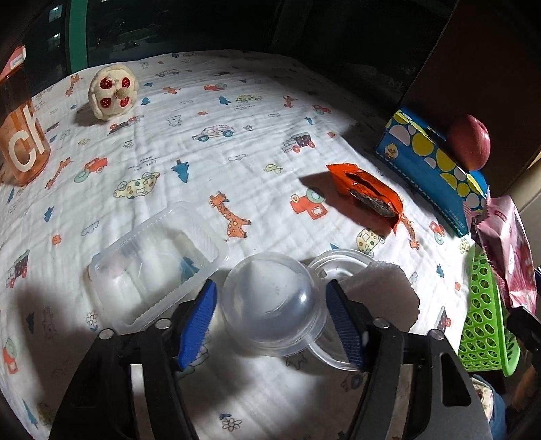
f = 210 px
Query: Judge whether the orange wrapper @ 369,193 lies more than 40 cm away from the camera. (yes/no)
Result: No
Query: Is the white cartoon-print cloth @ 237,142 more distant from the camera than 46 cm? (yes/no)
Result: No
Query: Quick sanity check: the spot at 192,121 more than 30 cm out from the camera? (yes/no)
Result: No
Query: distance from the orange wrapper @ 369,193 to the white cartoon-print cloth @ 237,142 in cm? Digits only.
Result: 15.6
Query: Between the spot at 324,83 and the spot at 333,245, which is further from where the shot was taken?
Result: spot at 324,83
